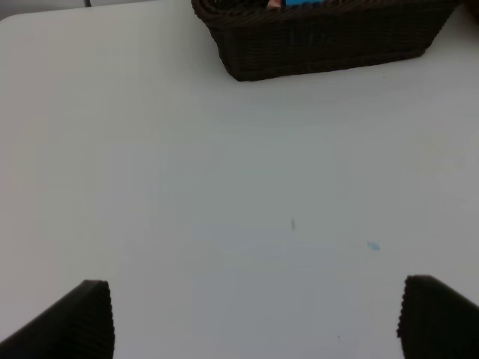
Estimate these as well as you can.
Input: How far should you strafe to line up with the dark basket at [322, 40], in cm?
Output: 7.8 cm to the right
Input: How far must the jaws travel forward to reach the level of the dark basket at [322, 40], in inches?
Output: 14.6 in
